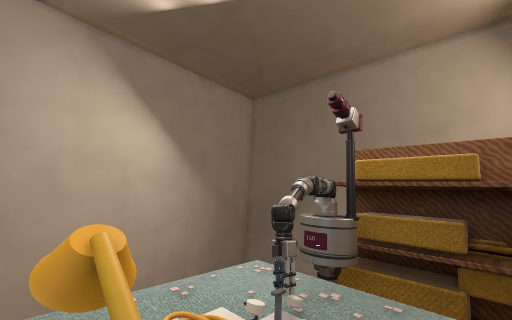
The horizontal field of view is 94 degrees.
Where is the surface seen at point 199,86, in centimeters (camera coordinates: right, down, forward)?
(-72.0, -93.7, 303.5)

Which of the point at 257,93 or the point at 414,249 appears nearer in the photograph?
the point at 414,249

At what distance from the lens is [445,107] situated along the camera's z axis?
6.823 ft

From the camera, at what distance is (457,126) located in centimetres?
200.7

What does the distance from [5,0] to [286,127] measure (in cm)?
281.6

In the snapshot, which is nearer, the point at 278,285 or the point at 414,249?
the point at 278,285

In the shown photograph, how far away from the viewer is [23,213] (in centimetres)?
179.1

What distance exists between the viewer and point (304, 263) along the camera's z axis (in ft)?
9.142

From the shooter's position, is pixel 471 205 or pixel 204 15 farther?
pixel 204 15

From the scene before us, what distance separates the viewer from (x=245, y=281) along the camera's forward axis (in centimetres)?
111.9

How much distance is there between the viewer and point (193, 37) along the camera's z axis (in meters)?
2.294

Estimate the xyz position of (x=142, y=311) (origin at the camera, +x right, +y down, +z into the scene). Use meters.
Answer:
(-0.383, 0.511, 0.804)

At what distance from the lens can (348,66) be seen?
267.6 centimetres

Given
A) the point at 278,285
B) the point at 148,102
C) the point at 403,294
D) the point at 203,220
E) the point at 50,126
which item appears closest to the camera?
the point at 278,285

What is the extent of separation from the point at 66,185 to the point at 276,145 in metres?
2.324

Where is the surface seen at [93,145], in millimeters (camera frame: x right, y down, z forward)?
(-1466, -131, 2148)

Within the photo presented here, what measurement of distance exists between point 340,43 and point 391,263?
1.982 metres

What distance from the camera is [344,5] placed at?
1828 mm

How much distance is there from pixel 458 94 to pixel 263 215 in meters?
2.451

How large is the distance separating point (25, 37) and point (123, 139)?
40.29 inches

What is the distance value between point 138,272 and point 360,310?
2.217 m

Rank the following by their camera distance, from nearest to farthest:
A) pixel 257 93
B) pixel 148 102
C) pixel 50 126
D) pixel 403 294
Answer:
pixel 403 294 → pixel 50 126 → pixel 148 102 → pixel 257 93

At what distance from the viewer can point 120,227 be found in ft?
7.445
